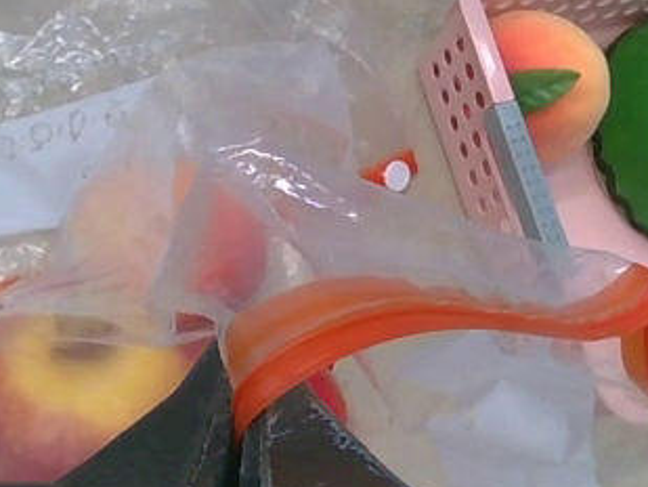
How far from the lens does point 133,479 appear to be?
3.13 inches

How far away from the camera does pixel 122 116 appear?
1.203ft

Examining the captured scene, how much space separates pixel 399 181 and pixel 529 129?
7.1cm

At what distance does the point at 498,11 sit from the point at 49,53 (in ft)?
0.71

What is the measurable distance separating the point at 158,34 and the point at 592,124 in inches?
8.26

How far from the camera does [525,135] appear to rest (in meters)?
0.35

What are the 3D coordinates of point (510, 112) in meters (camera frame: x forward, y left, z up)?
(0.351, -0.080, 0.057)

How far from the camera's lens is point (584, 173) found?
17.85 inches

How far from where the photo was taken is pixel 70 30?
0.37 meters

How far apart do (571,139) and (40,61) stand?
0.25 m

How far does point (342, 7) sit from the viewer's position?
0.43 m

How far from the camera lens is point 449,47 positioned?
1.275 feet

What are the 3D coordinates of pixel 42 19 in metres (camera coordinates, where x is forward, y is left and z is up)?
(0.376, 0.133, 0.106)

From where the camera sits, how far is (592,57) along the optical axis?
1.240 ft

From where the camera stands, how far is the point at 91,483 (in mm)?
78

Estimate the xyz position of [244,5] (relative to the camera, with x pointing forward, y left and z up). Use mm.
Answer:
(394, 39, 117)
